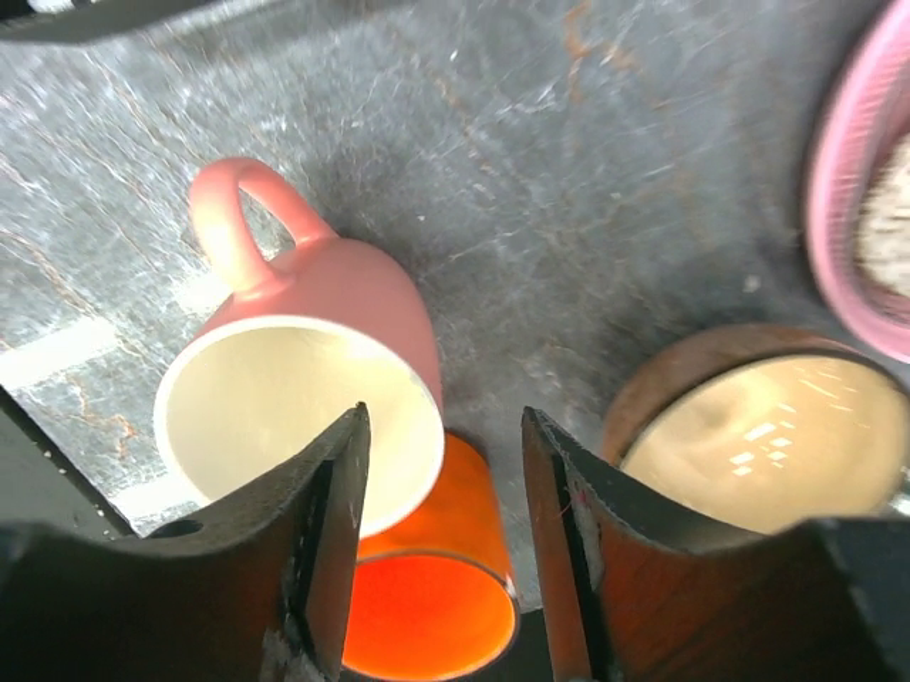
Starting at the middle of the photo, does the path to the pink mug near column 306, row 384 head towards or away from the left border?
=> Towards.
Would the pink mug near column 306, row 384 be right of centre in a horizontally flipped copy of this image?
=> Yes.
